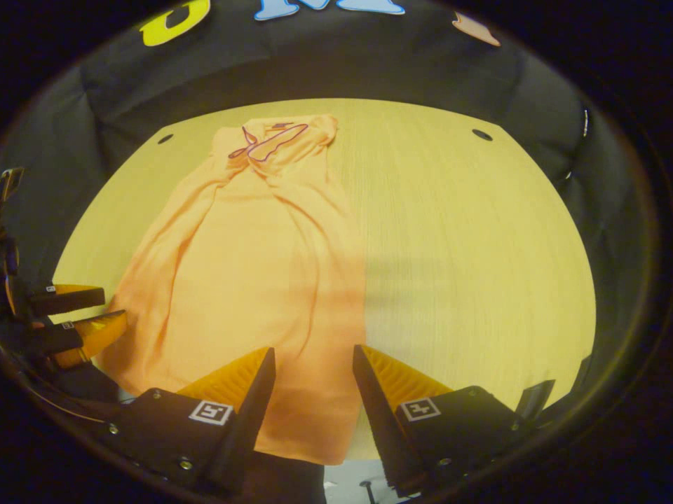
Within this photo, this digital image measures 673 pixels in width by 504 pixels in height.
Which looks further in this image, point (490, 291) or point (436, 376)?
point (490, 291)

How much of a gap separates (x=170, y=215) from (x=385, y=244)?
0.905 ft

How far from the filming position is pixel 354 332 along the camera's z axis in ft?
0.592

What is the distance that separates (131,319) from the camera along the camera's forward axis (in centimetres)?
15.9

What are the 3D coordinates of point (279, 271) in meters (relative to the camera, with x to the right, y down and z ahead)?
(-0.055, 0.022, 0.209)

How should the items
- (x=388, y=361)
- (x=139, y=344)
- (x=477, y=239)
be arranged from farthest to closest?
(x=477, y=239) → (x=139, y=344) → (x=388, y=361)

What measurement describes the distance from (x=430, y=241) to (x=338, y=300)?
0.125 metres

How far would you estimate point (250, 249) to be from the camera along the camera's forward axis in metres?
0.222

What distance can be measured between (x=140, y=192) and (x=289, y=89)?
0.551 metres

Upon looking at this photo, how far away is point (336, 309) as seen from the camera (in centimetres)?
19.1

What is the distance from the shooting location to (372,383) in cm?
10.0

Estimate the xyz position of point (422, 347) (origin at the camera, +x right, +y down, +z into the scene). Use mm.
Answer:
(79, 95, 174)

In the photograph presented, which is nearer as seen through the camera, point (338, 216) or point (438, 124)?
point (338, 216)

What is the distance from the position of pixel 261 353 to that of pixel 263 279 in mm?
91

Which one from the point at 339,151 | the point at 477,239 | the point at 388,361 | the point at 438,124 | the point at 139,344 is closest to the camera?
the point at 388,361

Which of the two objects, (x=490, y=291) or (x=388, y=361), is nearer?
(x=388, y=361)

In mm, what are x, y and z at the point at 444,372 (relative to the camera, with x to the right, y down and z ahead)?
(101, 121, 159)

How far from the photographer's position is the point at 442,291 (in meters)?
0.202

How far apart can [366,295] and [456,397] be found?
140 millimetres

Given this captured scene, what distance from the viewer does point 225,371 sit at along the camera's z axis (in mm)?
99

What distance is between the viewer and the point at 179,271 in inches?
7.98

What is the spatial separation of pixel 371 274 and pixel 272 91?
0.710 m
